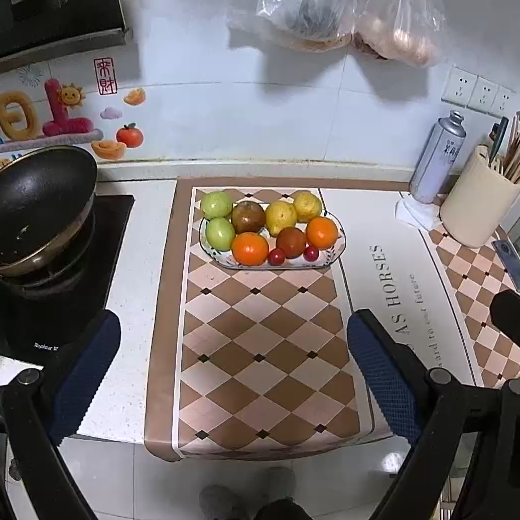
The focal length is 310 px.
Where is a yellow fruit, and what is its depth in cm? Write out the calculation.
Pixel: (281, 216)
Opposite edges: (266, 223), (295, 209)
Size in the image = sqrt((295 - 266)**2 + (223 - 209)**2) = 32 px
Physical size ~ 6.0 cm
Depth = focal length * physical size / size in the image = 310 * 6.0 / 32 = 58.1 cm
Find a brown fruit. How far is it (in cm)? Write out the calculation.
Pixel: (292, 240)
Opposite edges: (281, 230), (302, 253)
Size in the image = sqrt((302 - 281)**2 + (253 - 230)**2) = 31 px
Physical size ~ 5.4 cm
Depth = focal length * physical size / size in the image = 310 * 5.4 / 31 = 54.0 cm
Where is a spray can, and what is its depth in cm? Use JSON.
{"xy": [448, 134], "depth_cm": 54.0}
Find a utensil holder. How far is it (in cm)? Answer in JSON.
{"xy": [482, 195], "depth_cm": 50.1}
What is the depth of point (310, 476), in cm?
83.4
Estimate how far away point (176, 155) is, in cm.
68.9
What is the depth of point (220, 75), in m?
0.548
